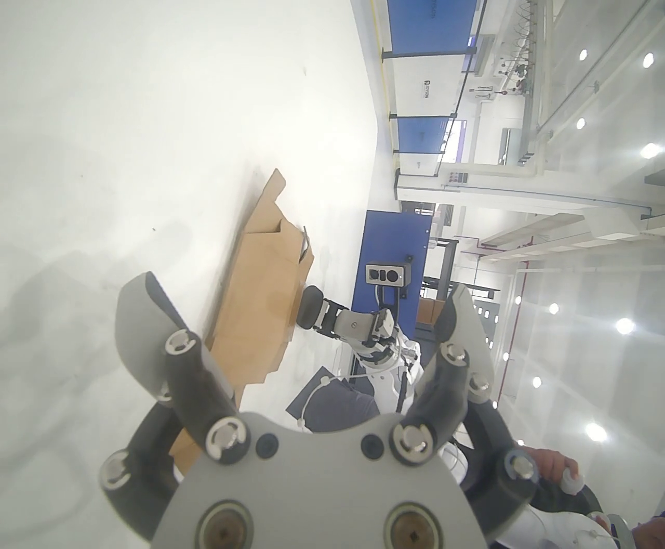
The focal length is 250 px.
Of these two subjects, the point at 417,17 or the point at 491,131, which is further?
the point at 491,131

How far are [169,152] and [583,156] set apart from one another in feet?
25.635

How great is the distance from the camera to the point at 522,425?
6.158m

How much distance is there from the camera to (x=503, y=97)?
225.04 inches

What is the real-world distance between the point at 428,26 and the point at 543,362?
25.495 feet

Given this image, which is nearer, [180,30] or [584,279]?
[180,30]

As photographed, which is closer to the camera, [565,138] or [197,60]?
[197,60]

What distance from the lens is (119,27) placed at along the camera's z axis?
0.094 m

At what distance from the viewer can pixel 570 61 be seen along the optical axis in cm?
415.6

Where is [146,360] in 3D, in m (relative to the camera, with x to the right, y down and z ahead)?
(-0.053, 0.026, 0.072)

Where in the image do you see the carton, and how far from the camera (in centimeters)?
(265, 296), 23.2 centimeters

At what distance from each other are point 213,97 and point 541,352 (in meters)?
8.961

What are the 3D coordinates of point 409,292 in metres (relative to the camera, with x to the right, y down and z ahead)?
(0.270, 0.058, 0.778)

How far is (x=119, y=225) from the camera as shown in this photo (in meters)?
0.114

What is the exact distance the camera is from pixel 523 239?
864.1 cm

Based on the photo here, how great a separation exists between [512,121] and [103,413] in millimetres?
8165

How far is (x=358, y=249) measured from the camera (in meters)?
0.688

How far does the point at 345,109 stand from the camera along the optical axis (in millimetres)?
395
